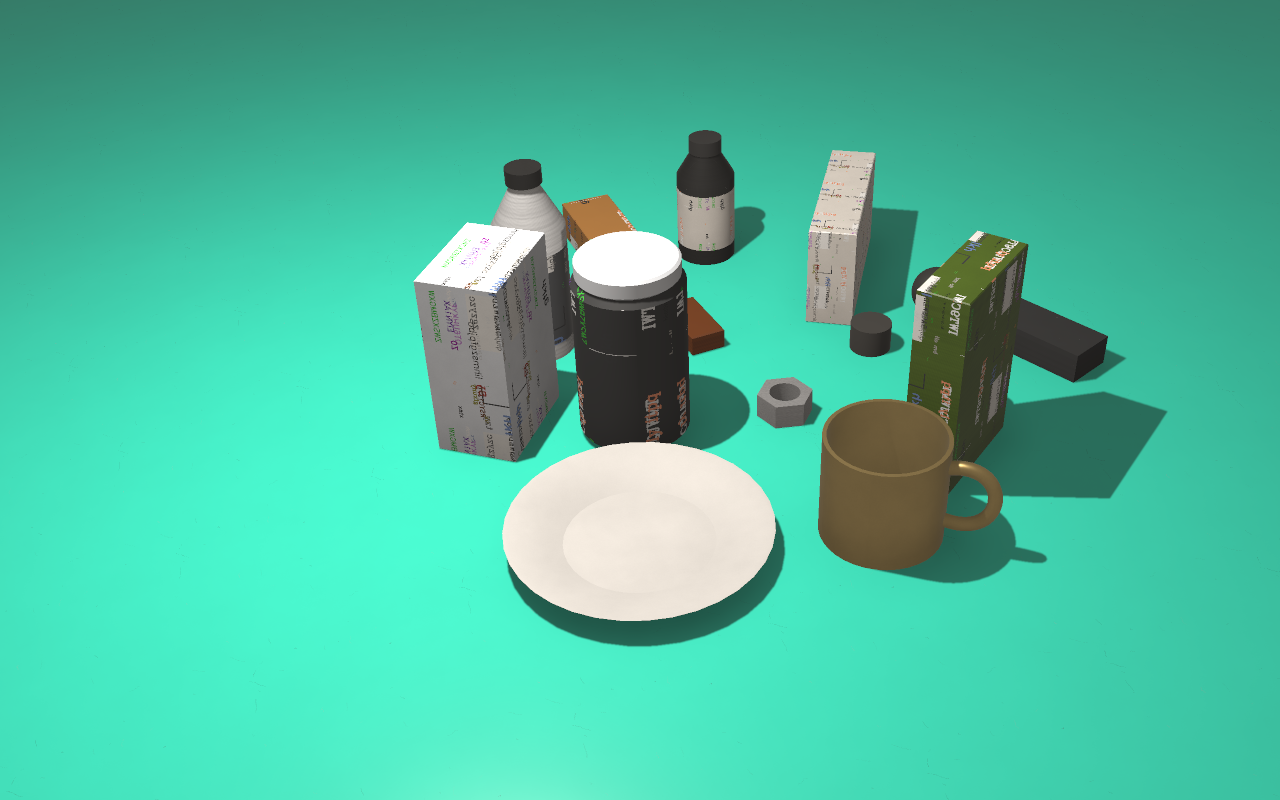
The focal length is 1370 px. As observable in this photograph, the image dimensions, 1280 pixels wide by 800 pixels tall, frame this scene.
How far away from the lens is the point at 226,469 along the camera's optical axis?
3.477ft

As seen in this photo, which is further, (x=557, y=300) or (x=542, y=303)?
(x=557, y=300)

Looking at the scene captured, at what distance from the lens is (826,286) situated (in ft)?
3.855

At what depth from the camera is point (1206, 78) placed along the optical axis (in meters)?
1.596

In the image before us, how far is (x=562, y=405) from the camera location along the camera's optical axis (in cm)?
111.2

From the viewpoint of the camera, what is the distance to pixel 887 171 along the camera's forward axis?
143.3cm

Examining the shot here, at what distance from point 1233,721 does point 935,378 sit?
0.288 meters

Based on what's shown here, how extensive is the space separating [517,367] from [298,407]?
0.215 metres

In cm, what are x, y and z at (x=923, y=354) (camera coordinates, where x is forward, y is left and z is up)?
(95.0, -19.6, 3.1)

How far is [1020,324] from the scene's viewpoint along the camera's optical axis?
113.5cm

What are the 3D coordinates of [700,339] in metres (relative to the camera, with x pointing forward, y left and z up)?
(1.156, -0.051, 0.051)

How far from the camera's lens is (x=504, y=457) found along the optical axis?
105.3 centimetres

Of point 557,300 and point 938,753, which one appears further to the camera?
point 557,300

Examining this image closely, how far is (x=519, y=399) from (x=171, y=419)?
301 millimetres

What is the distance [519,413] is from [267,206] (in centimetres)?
52.5

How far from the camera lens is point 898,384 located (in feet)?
3.664

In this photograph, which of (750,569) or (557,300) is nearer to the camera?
(750,569)
